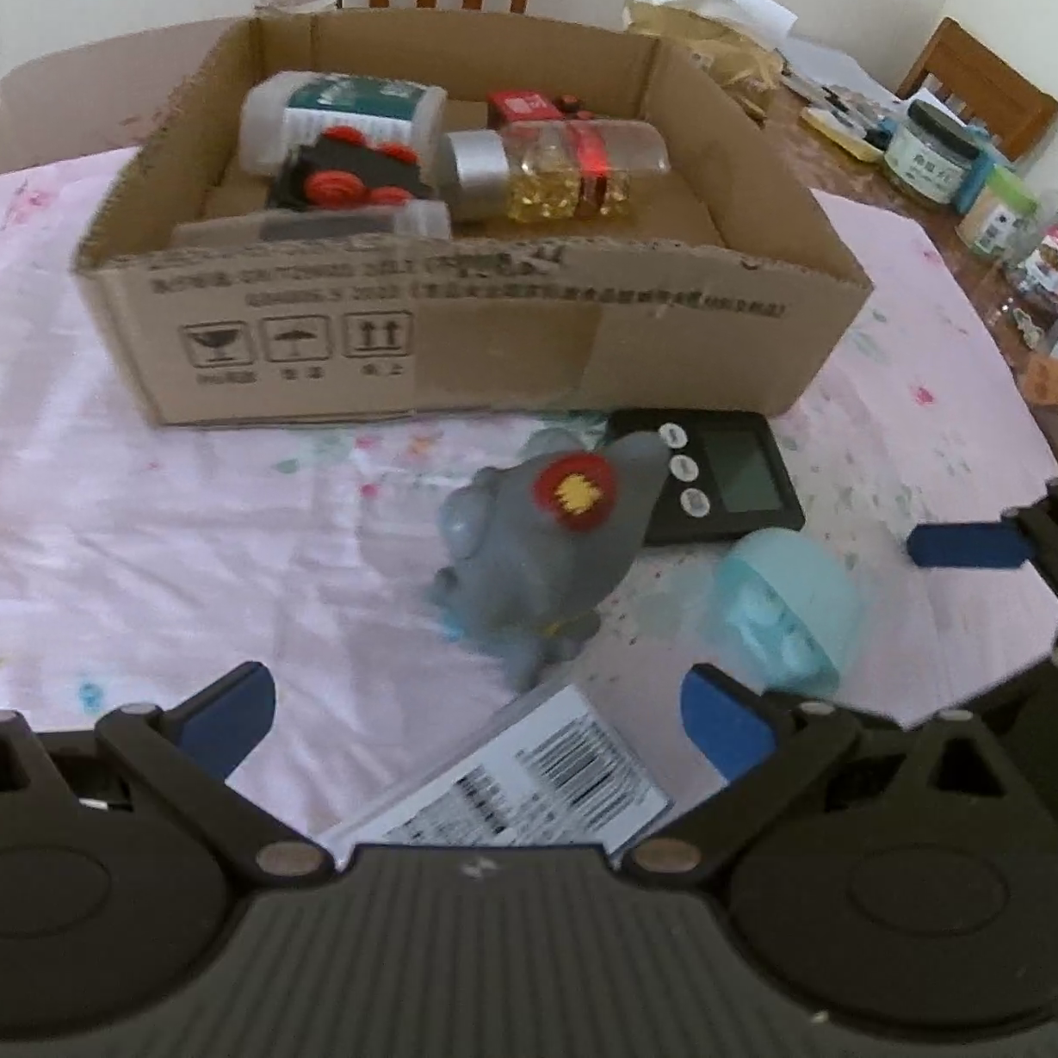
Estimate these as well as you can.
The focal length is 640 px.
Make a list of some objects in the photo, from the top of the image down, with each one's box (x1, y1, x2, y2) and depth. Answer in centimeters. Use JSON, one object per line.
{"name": "cardboard box", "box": [75, 10, 870, 424], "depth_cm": 17.4}
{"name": "white plastic bottle", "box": [238, 71, 447, 176], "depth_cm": 21.9}
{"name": "glass jar", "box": [884, 102, 981, 207], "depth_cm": 35.7}
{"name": "clear bottle", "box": [436, 120, 671, 223], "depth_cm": 22.3}
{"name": "black red toy car", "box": [267, 126, 434, 211], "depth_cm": 19.3}
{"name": "black digital timer", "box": [606, 409, 805, 546], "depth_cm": 21.7}
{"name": "gray elephant toy", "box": [431, 429, 671, 691], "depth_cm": 13.0}
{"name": "white barcode box", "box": [319, 685, 671, 863], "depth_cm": 15.3}

